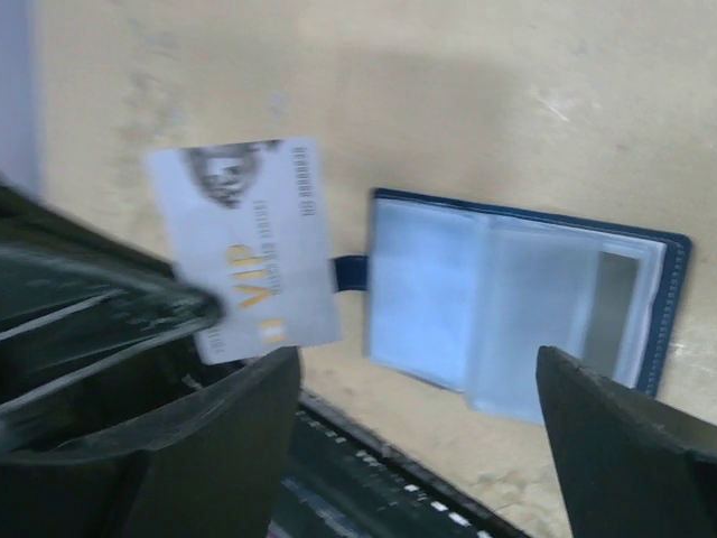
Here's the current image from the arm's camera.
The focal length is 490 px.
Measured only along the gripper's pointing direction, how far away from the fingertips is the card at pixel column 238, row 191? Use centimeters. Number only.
5
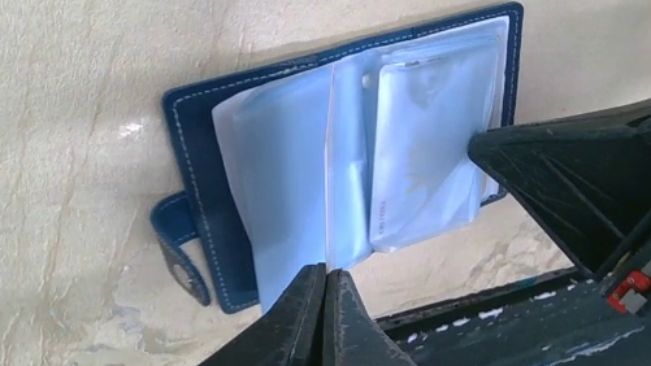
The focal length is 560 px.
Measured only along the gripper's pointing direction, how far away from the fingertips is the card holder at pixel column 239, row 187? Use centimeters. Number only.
6
